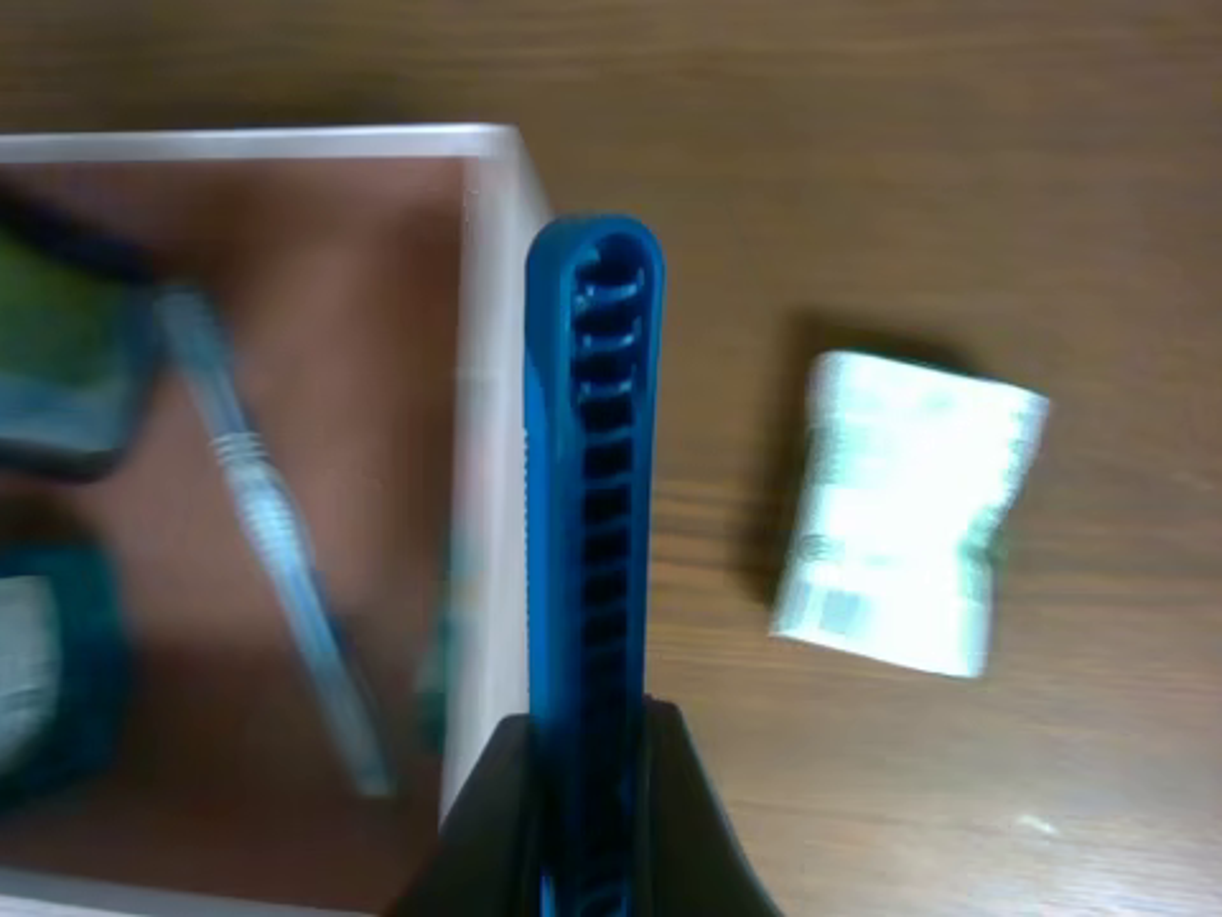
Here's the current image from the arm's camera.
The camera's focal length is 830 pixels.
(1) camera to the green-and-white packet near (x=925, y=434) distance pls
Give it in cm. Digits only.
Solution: 23.2
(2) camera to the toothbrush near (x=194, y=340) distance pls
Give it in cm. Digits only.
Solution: 29.6
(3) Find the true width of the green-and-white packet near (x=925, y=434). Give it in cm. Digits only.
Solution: 5.3
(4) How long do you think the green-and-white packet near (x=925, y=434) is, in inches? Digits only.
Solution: 3.2
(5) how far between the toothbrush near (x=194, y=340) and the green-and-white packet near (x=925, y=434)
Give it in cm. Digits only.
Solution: 24.5
